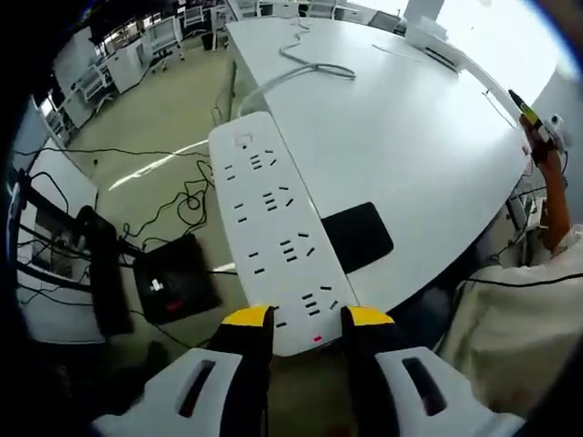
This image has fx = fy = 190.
When you look at this picture and think about how far things are from the camera, which would you say is nearer, the spot at pixel column 210, row 93 or the spot at pixel column 439, row 271?

spot at pixel column 439, row 271

Where along the depth axis is the spot at pixel column 213, row 92, counting from the camera (m)? Digits only.

1.38

Along the camera's optical axis, how much farther is the spot at pixel column 212, row 97 than the spot at pixel column 453, row 318 (m)? Digits only.

1.12

How far does the spot at pixel column 202, row 109 lie from the point of view of this shot (m)? Digits only.

1.28

Estimate the real-world distance between the spot at pixel column 202, row 109 and the spot at pixel column 212, row 97. Measure in m. Digits only.

0.18

How far is the spot at pixel column 453, row 318 located from the spot at pixel column 210, row 93 (m)? Digits only.

2.06

Distance of the spot at pixel column 439, row 271 relative to the spot at pixel column 168, row 90 (m)? Digits only.

2.53

